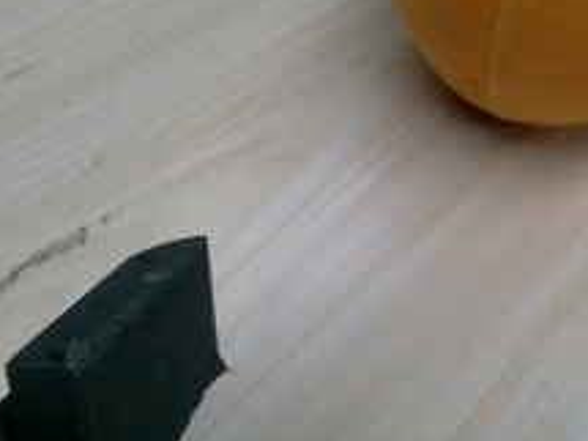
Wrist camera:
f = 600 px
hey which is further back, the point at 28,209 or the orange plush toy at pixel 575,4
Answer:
the point at 28,209
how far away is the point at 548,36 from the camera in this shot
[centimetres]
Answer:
The depth is 15 centimetres.
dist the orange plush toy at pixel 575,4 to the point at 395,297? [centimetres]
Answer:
I get 9 centimetres.
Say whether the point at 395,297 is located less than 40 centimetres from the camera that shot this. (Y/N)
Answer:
Y
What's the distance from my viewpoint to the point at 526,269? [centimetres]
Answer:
It's roughly 17 centimetres from the lens.
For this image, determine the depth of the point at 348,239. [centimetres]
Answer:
18 centimetres or so.
